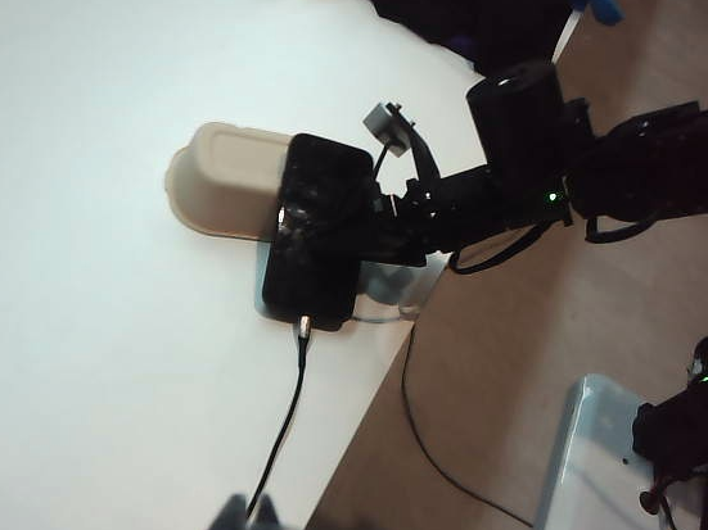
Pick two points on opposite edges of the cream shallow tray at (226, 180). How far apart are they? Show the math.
Physical span ≈ 10.4 cm
Opposite edges: (213, 235), (234, 126)
Span in pixels = √((234 − 213)² + (235 − 126)²) = 111 px
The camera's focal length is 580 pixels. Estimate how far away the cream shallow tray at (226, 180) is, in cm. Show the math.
Depth = focal length × physical span ÷ span in pixels = 580 × 10.4 ÷ 111 = 54.3 cm
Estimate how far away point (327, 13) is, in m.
0.814
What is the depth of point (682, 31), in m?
2.621
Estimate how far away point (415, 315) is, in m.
0.554
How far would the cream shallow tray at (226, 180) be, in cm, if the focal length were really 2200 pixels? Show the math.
Depth = focal length × physical span ÷ span in pixels = 2200 × 10.4 ÷ 111 = 206.1 cm
